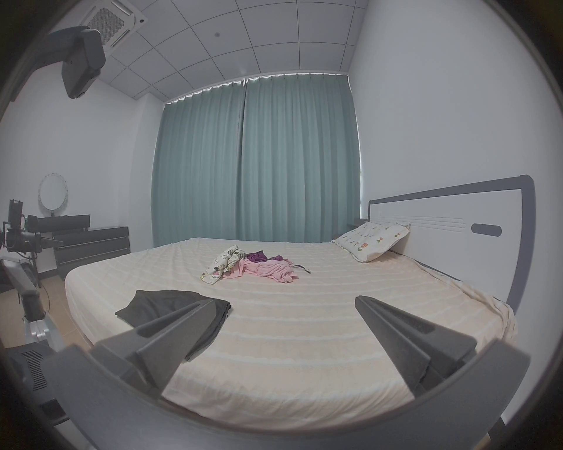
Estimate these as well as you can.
Q: Find the distance between point <182, 131> and the camera.
A: about 2.00 m
Q: Find the distance between point <337, 212> and the camera.
A: about 1.87 m
Q: Find the distance between point <231, 161> and the camera.
A: about 1.94 m
Q: Find the distance between point <169, 262> and the camera.
A: about 0.80 m
Q: Find the distance between point <392, 190> and the camera.
A: about 1.08 m
Q: Find the distance between point <323, 218> and the camera.
A: about 1.90 m
